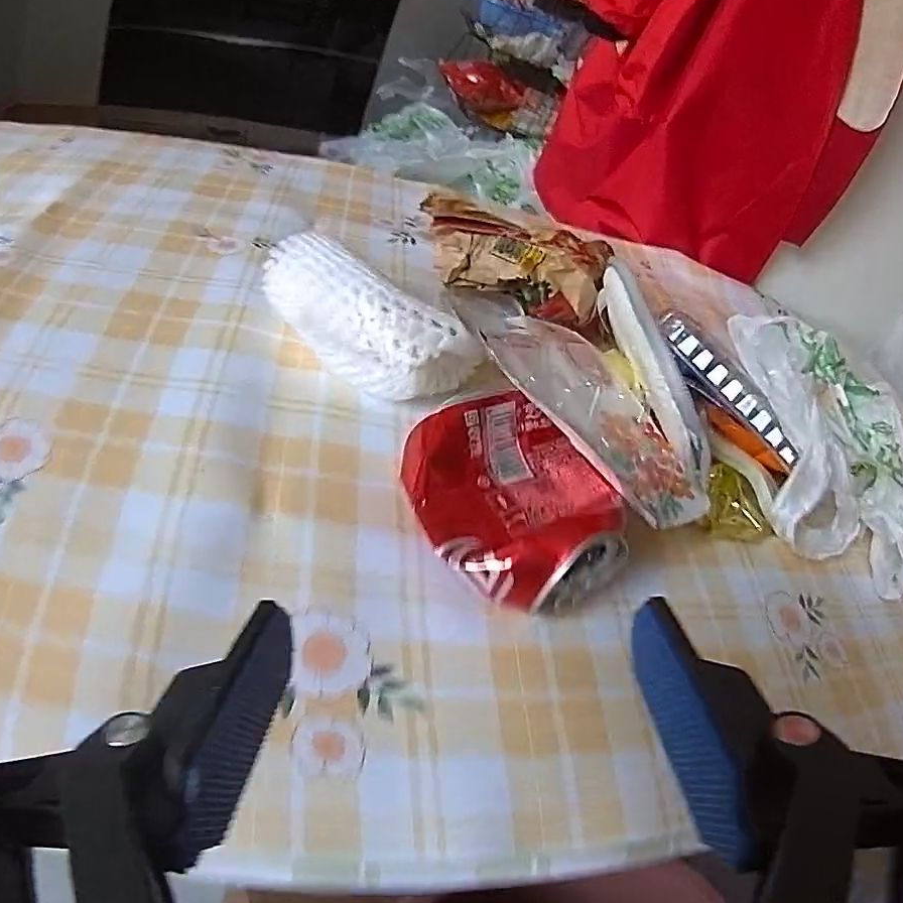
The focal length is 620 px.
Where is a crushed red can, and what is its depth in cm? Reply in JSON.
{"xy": [504, 496], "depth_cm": 27.1}
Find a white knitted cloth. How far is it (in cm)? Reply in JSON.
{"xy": [398, 346], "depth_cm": 31.6}
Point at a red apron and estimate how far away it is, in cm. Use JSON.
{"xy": [712, 136], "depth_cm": 57.3}
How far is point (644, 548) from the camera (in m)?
0.327
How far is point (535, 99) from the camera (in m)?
1.276
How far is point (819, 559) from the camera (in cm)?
37.4
